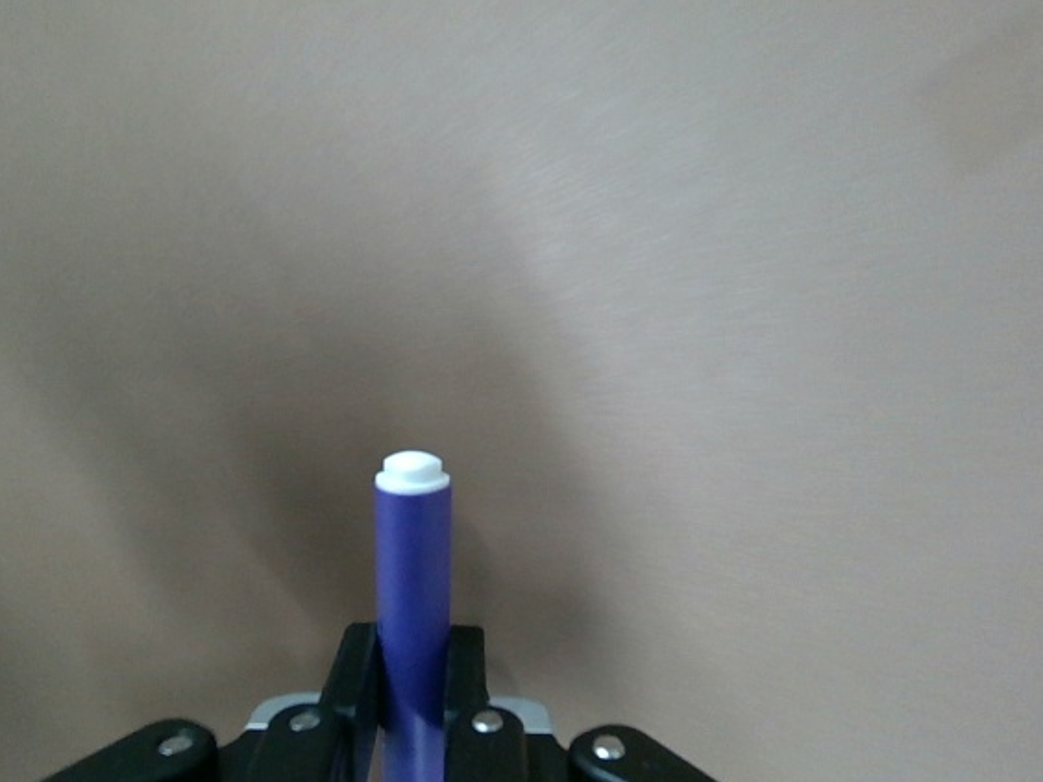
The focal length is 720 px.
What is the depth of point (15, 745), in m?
0.179
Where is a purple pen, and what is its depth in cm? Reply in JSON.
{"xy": [411, 579], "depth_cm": 14.4}
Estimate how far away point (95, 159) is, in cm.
15.9
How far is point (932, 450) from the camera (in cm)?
15.9
